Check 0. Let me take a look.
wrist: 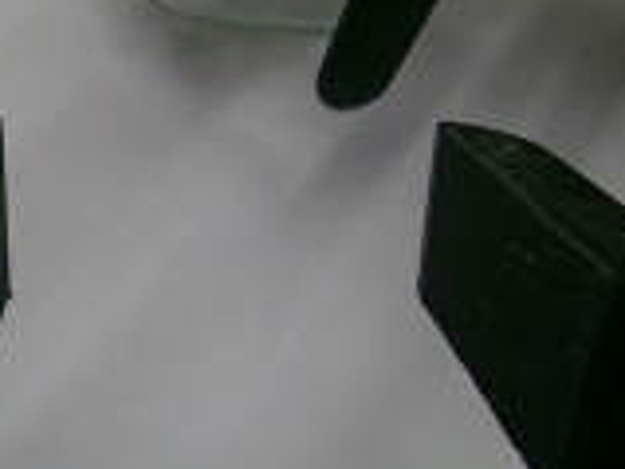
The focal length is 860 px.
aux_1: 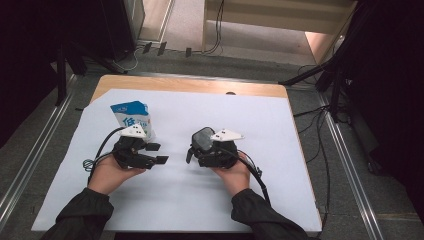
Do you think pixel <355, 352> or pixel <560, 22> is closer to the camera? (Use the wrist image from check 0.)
pixel <355, 352>
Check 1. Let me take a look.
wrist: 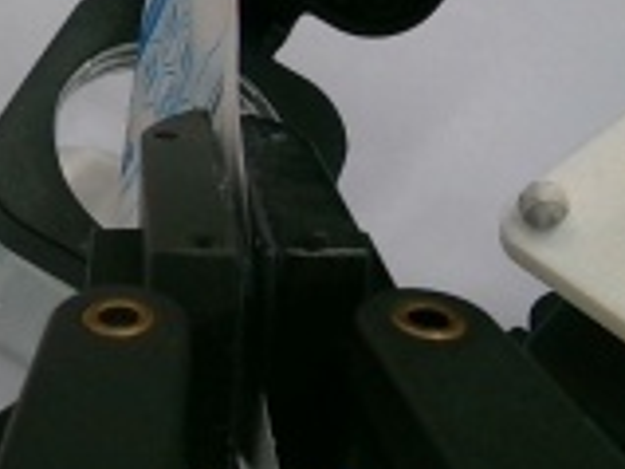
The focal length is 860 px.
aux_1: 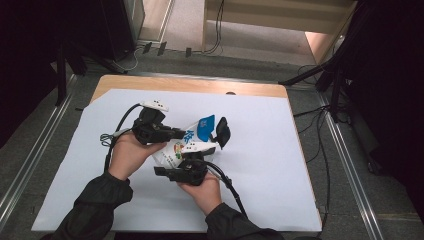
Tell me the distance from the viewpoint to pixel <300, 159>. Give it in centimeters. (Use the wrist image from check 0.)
21.7 centimetres
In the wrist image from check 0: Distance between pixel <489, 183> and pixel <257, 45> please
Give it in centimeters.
14.2 centimetres
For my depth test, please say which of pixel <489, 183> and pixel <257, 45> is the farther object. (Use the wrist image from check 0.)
pixel <257, 45>
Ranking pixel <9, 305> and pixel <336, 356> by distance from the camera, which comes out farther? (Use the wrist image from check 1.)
pixel <9, 305>
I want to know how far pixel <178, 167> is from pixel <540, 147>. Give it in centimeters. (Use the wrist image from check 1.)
28.7 centimetres
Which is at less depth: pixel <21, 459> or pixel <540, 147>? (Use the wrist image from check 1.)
pixel <21, 459>
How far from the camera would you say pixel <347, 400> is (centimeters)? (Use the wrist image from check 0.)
19.4 centimetres
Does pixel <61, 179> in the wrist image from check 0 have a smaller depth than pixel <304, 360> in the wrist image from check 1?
no
